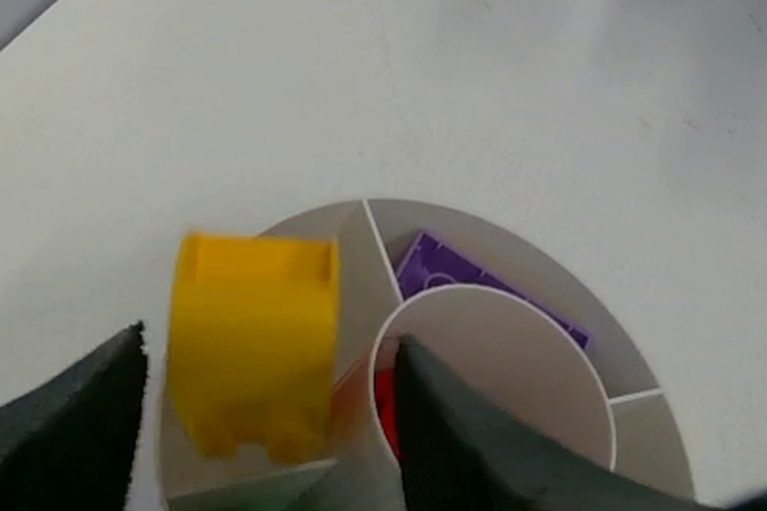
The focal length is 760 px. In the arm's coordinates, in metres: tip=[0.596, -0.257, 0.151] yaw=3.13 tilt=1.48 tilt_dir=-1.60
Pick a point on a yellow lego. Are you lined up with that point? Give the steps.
Yellow lego: at (252, 314)
Where the gripper would land if lowered vertically: (265, 346)
Error right in the image ~ -0.004 m
Error up in the image ~ 0.002 m
Image right, in the arm's axes = (cos(yaw), sin(yaw)) = (cos(3.13), sin(3.13)) = (-1.000, 0.012)
Image up, in the arm's axes = (-sin(yaw), cos(yaw)) = (-0.012, -1.000)
Move = error right * image right + error up * image up = -0.004 * (-1.000, 0.012) + 0.002 * (-0.012, -1.000) = (0.004, -0.002) m
Goal = tip + move = (0.596, -0.257) + (0.004, -0.002) = (0.600, -0.259) m
Length of the move = sqrt(0.004**2 + (-0.002)**2) = 0.004 m
Lined up (within 0.02 m)? 0.004 < 0.02, so yes
